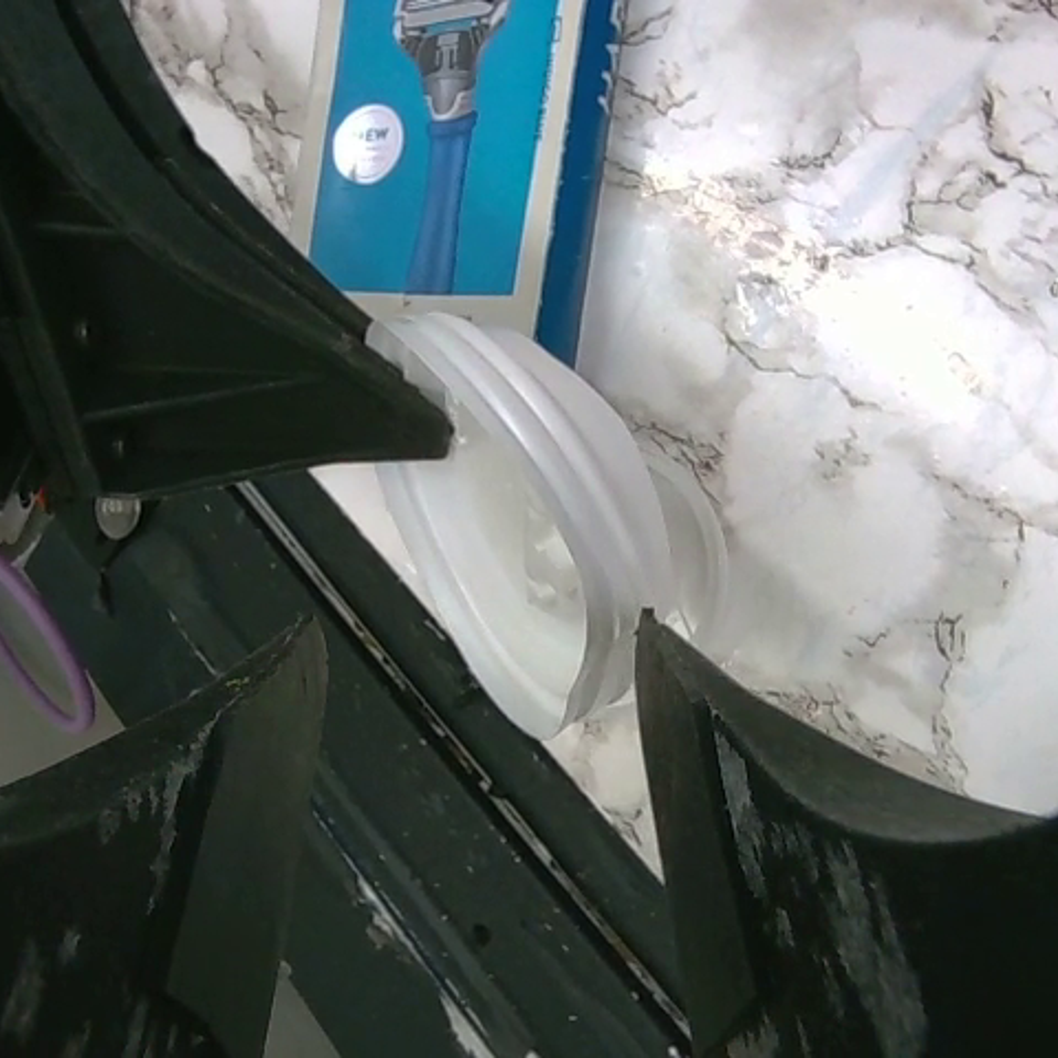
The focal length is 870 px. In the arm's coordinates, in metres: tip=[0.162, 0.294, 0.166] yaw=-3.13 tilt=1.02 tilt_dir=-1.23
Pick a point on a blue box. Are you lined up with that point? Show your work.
Blue box: at (459, 111)
Where the gripper would land, going straight down: (560, 637)
Gap right in the image ~ -0.074 m
Gap up in the image ~ 0.175 m
Image right, in the arm's axes = (cos(yaw), sin(yaw)) = (cos(-3.13), sin(-3.13)) = (-1.000, -0.012)
Image up, in the arm's axes = (-sin(yaw), cos(yaw)) = (0.012, -1.000)
Move = gap right * image right + gap up * image up = -0.074 * (-1.000, -0.012) + 0.175 * (0.012, -1.000) = (0.076, -0.174) m
Target = tip + move = (0.162, 0.294) + (0.076, -0.174) = (0.238, 0.120) m
Length of the move = sqrt(0.076**2 + (-0.174)**2) = 0.190 m
Lined up (within 0.02 m)? 0.190 >= 0.02, so no
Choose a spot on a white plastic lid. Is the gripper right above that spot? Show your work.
White plastic lid: at (494, 545)
Where the gripper would land, going straight down: (560, 637)
Gap right in the image ~ -0.024 m
Gap up in the image ~ 0.021 m
Image right, in the arm's axes = (cos(yaw), sin(yaw)) = (cos(-3.13), sin(-3.13)) = (-1.000, -0.012)
Image up, in the arm's axes = (-sin(yaw), cos(yaw)) = (0.012, -1.000)
Move = gap right * image right + gap up * image up = -0.024 * (-1.000, -0.012) + 0.021 * (0.012, -1.000) = (0.024, -0.021) m
Target = tip + move = (0.162, 0.294) + (0.024, -0.021) = (0.186, 0.273) m
Length of the move = sqrt(0.024**2 + (-0.021)**2) = 0.032 m
Lined up (within 0.02 m)? 0.032 >= 0.02, so no
